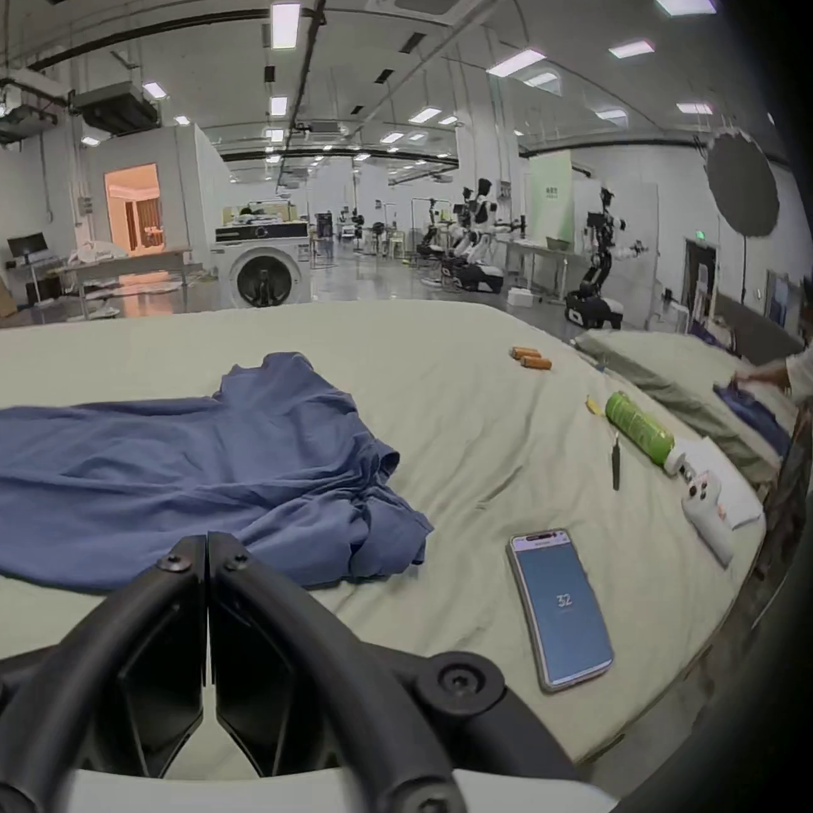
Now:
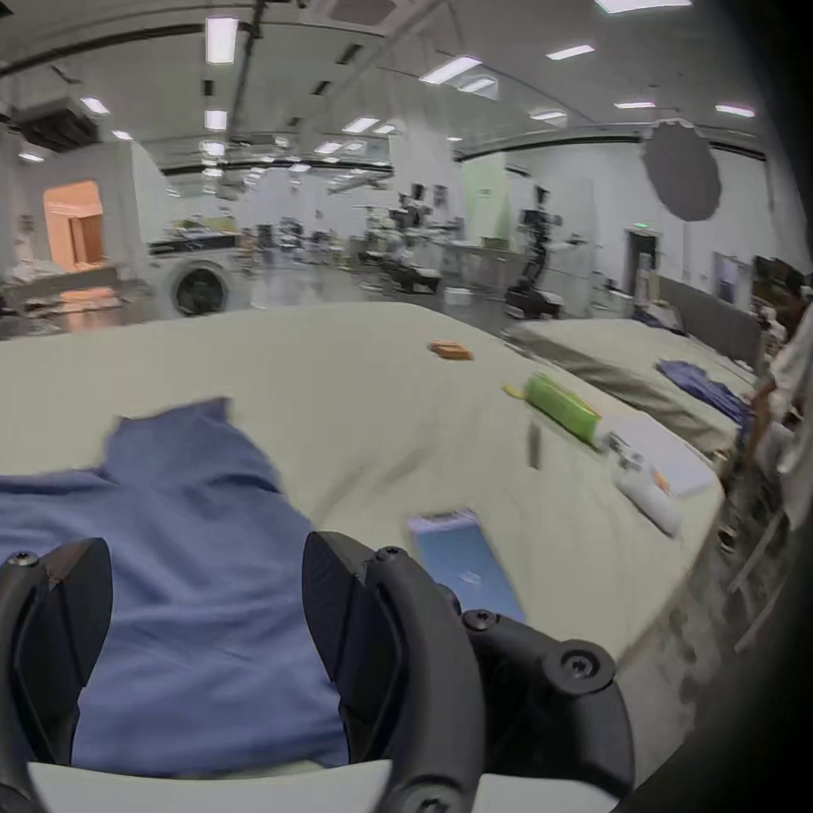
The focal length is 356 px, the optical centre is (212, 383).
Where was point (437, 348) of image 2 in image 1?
[518, 355]
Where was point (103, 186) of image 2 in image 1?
[163, 170]
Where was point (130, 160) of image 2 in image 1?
[193, 145]
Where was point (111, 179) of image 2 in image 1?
[172, 163]
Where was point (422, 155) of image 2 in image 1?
[487, 149]
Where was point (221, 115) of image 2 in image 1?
[283, 102]
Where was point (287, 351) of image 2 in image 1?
[371, 348]
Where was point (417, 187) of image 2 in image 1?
[482, 182]
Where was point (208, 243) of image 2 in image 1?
[275, 231]
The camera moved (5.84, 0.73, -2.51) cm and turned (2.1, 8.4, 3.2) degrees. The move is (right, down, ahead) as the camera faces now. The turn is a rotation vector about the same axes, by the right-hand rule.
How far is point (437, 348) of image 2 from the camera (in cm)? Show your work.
In image 1: (518, 355)
Lens distortion: too large to triangulate
Estimated depth ≈ 68.1 cm
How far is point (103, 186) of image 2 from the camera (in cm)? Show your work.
In image 1: (163, 170)
Lens distortion: too large to triangulate
Estimated depth ≈ 619.1 cm
